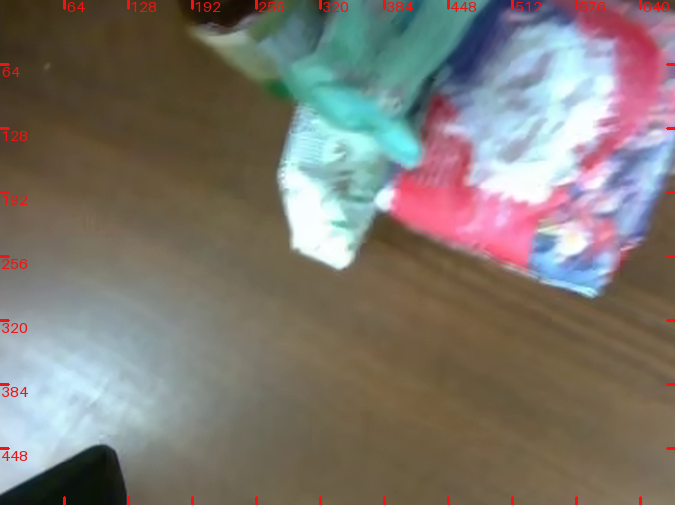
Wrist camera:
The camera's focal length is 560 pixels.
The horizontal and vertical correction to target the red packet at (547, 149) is 68 millimeters right and 18 millimeters up.
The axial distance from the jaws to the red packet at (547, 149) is 183 millimeters.
